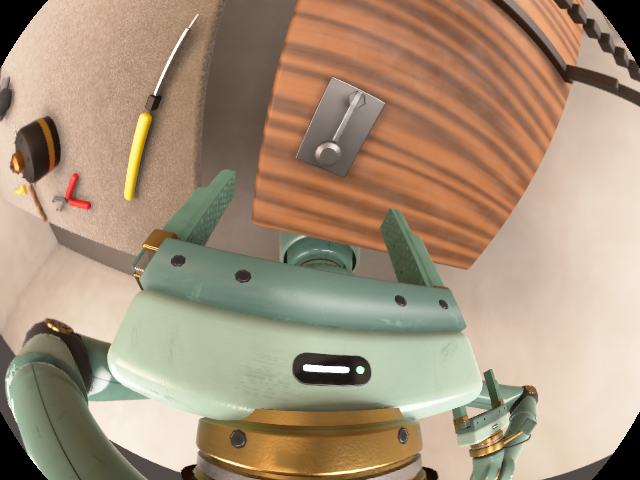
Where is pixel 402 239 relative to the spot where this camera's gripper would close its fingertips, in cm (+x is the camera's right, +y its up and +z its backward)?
(5.6, -2.7, 2.2)

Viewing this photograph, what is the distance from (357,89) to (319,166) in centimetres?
15.3

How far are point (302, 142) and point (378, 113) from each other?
0.456 feet

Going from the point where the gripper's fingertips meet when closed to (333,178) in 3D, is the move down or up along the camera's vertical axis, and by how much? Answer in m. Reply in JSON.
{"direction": "up", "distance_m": 0.090}

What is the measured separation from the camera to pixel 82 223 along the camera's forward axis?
0.453 metres

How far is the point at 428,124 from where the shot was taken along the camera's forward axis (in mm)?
328

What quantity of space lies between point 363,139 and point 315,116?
9.1 centimetres

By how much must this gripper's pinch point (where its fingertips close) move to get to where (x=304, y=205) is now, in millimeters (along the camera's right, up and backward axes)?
(-27, 43, -295)

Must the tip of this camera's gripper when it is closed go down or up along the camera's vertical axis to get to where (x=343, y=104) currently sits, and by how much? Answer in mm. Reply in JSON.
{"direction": "up", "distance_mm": 191}

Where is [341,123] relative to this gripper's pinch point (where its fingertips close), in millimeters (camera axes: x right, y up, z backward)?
(39, 157, -162)

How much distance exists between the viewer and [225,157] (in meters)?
1.083

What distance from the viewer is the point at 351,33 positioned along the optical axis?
0.233 metres

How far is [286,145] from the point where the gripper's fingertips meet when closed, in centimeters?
26.1

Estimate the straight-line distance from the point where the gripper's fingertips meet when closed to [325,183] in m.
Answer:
0.275

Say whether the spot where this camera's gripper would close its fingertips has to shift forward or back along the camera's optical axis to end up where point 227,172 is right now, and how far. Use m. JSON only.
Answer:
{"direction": "back", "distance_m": 0.022}

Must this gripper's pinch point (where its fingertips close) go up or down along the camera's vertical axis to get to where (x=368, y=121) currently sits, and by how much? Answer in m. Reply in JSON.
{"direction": "up", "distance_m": 0.170}

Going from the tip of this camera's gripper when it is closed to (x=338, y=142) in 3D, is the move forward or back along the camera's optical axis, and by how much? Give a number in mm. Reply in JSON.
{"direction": "forward", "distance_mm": 199}

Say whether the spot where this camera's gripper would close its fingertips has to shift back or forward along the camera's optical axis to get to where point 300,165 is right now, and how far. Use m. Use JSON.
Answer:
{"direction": "forward", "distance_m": 0.238}

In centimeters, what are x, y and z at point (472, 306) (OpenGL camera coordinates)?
(91.6, -39.9, -105.0)

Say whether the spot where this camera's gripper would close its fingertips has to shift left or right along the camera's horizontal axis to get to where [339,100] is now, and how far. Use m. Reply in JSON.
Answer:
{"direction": "right", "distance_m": 0.036}
